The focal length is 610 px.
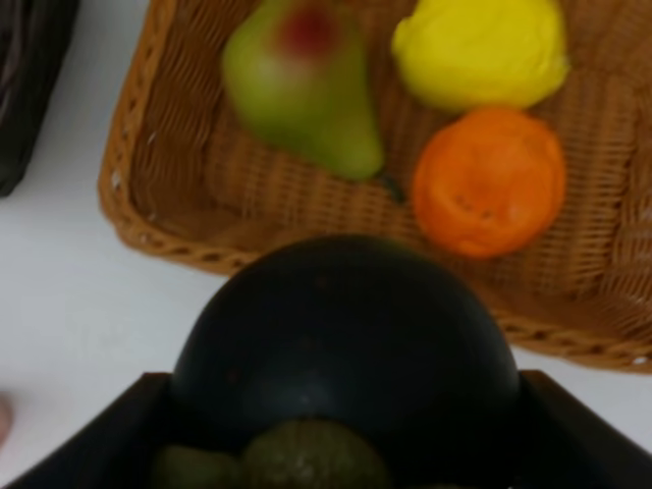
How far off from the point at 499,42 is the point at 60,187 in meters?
0.249

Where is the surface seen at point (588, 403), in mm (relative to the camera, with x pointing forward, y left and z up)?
(104, -44, -26)

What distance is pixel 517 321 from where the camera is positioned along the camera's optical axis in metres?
0.280

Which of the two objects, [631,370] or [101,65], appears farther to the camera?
[101,65]

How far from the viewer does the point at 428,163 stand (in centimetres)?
29.8

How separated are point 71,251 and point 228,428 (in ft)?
0.933

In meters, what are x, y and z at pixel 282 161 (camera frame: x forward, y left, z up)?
(0.342, 0.024, 0.049)

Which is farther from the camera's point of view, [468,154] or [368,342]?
[468,154]

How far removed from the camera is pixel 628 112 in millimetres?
351

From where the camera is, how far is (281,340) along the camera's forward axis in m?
0.098

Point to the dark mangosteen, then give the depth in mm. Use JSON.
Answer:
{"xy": [346, 326], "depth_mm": 99}

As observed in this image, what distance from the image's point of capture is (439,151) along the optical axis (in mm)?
295

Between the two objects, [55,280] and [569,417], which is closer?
[569,417]

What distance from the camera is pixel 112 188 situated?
28.1 centimetres

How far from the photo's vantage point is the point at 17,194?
35.3 centimetres

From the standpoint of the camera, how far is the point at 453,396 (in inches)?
3.87

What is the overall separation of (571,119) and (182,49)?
0.707 ft

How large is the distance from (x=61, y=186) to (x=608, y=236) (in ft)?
1.013
